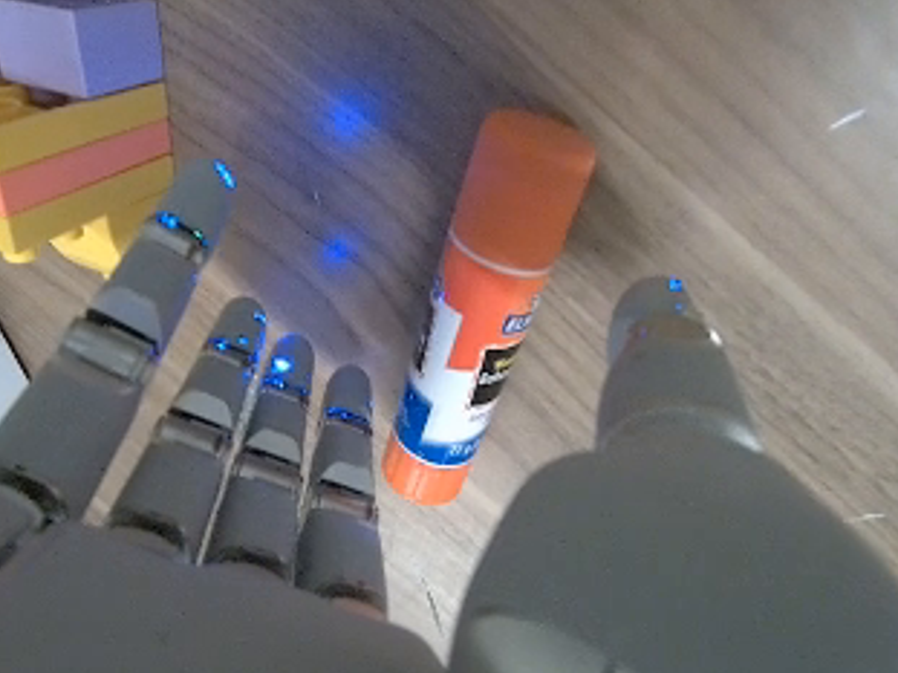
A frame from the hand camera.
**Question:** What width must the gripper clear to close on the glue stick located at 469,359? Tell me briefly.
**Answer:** I'd estimate 26 mm.

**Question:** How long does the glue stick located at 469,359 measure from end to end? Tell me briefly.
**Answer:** About 104 mm.

